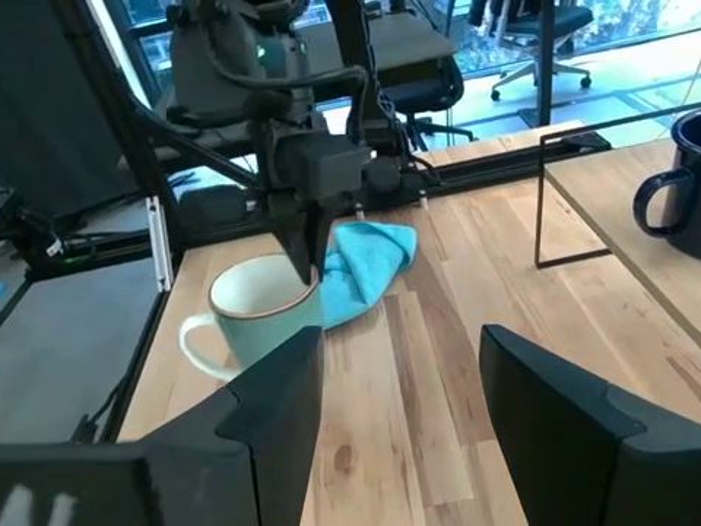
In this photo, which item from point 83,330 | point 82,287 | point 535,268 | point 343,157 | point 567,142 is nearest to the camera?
point 343,157

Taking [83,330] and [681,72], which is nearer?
[83,330]

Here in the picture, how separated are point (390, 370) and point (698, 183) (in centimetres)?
33.7

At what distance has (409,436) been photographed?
18.10 inches

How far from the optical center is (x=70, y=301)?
2502 millimetres

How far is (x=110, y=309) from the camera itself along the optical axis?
236.1cm

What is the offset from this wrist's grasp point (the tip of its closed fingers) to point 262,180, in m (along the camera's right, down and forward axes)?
(-0.081, -0.082, 0.258)

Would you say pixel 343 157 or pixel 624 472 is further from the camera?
pixel 343 157

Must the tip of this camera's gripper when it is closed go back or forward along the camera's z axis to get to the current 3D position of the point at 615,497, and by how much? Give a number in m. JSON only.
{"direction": "back", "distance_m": 0.051}

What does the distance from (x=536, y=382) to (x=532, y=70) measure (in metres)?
3.867

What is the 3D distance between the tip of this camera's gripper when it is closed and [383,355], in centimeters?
45.1

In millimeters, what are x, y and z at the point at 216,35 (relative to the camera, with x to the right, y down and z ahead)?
(-86, -146, 305)

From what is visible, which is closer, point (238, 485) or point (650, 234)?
point (238, 485)

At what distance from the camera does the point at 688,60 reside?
337.9cm

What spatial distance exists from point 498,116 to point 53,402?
2.962 m

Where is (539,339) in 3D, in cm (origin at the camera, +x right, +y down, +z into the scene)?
(21.2, 8.6, 52.1)

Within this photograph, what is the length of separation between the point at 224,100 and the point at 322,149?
0.077m

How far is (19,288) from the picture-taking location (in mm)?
2750

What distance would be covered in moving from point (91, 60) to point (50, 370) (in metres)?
1.851

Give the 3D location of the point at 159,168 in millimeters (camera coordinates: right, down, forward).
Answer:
(-303, -150, 759)

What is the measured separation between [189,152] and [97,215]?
2.912 meters

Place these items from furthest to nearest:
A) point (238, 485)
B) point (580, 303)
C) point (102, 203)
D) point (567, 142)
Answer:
point (102, 203)
point (567, 142)
point (580, 303)
point (238, 485)

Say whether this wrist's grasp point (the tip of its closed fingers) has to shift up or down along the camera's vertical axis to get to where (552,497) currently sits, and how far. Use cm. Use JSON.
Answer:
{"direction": "down", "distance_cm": 1.8}

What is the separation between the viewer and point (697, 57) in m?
3.402

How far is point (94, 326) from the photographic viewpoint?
2269mm

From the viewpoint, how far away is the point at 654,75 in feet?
10.766

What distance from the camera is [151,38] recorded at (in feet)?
12.703
